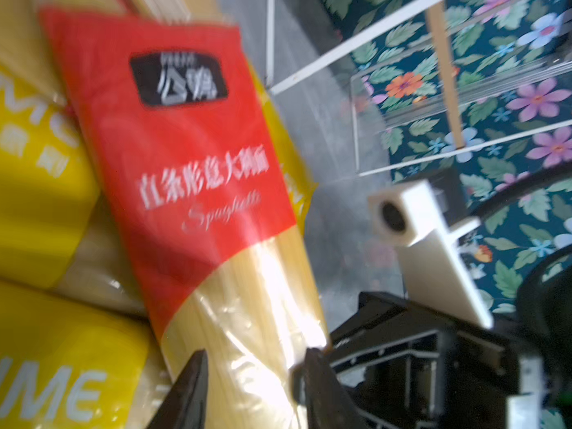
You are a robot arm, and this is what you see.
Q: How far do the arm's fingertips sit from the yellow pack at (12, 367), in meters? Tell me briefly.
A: The yellow pack at (12, 367) is located 0.081 m from the end effector's fingertips.
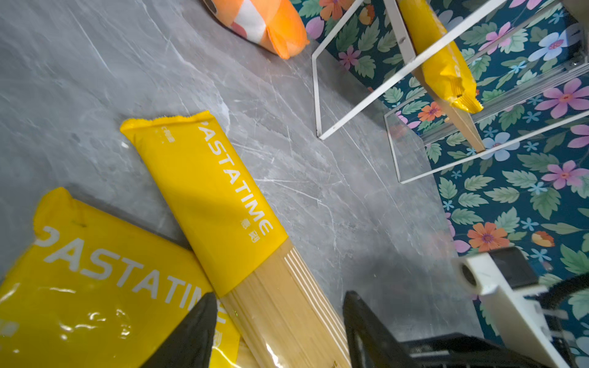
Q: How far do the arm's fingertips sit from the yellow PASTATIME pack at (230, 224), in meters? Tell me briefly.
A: The yellow PASTATIME pack at (230, 224) is located 0.097 m from the end effector's fingertips.
